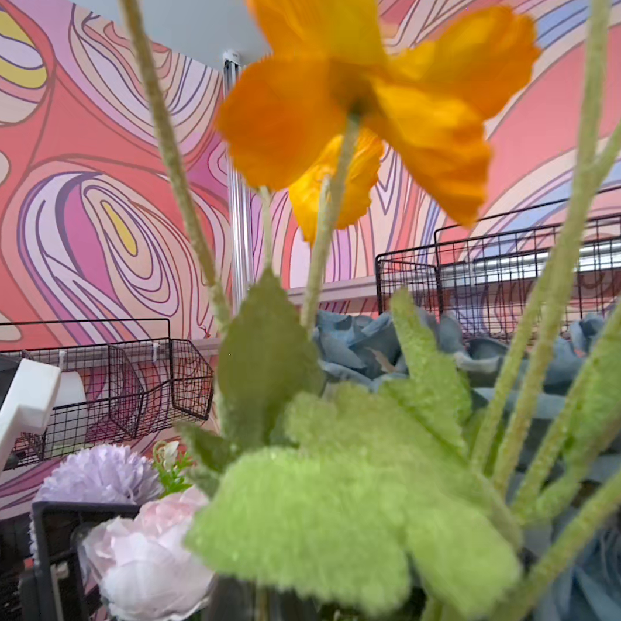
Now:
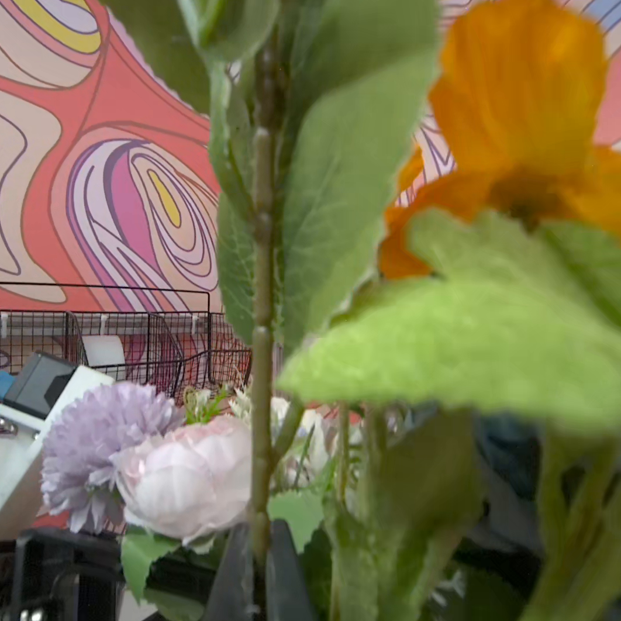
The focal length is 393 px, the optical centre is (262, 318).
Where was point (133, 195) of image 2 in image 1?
[86, 226]
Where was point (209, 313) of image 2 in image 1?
[170, 339]
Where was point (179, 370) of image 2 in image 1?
[142, 402]
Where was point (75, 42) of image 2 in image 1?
[20, 78]
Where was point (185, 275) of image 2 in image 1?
[144, 303]
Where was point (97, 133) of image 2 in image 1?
[47, 167]
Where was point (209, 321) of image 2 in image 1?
[170, 347]
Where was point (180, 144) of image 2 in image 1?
[133, 173]
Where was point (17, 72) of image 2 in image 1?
out of view
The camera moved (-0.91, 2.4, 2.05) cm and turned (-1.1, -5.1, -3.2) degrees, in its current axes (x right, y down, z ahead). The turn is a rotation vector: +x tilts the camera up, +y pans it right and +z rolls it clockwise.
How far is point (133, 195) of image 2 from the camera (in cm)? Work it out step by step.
In image 1: (86, 226)
Lens distortion: small, but non-square pixels can throw off triangulation
Depth ≈ 66.9 cm
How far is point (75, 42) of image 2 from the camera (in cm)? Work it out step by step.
In image 1: (20, 78)
Lens distortion: small, but non-square pixels can throw off triangulation
Depth ≈ 61.7 cm
